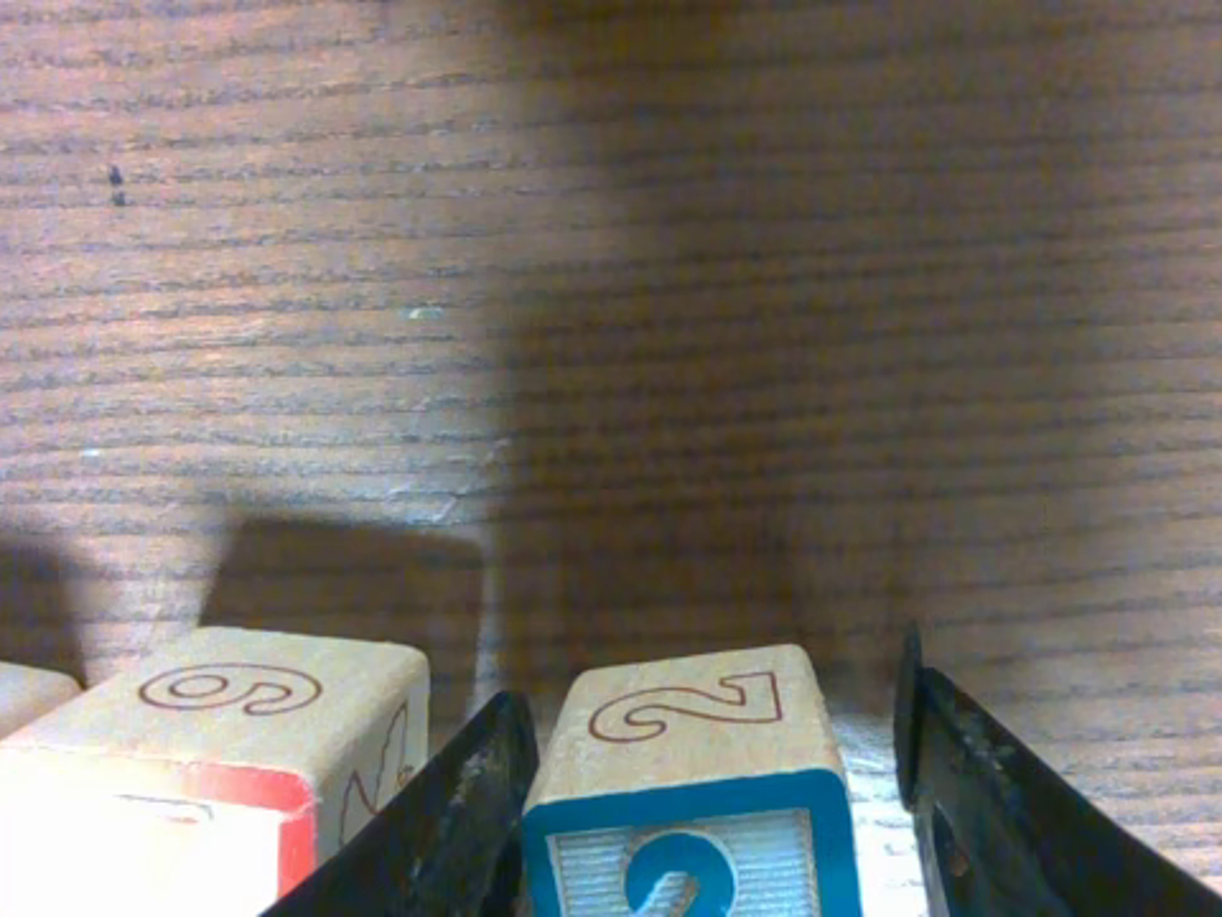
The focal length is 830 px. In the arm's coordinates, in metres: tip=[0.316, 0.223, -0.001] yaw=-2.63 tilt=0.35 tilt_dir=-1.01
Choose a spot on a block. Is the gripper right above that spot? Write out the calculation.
Block: pixel (686, 813)
Going straight down, the gripper lands at: (700, 758)
Error right in the picture ≈ 0.000 m
Error up in the picture ≈ 0.006 m, after correcting for the viewing angle (in raw pixels, the point is below the landing spot)
Picture right, in the arm's axes = (cos(yaw), sin(yaw)) = (cos(-2.63), sin(-2.63)) = (-0.872, -0.490)
Picture up, in the arm's axes = (-sin(yaw), cos(yaw)) = (0.490, -0.872)
Move = error right · picture right + error up · picture up = 0.000 · (-0.872, -0.490) + 0.006 · (0.490, -0.872) = (0.003, -0.005) m
Goal = tip + move = (0.316, 0.223) + (0.003, -0.005) = (0.319, 0.218) m
Distance to move = √(0.003² + (-0.005)²) = 0.006 m
Lined up (within 0.02 m)? 0.006 < 0.02, so yes
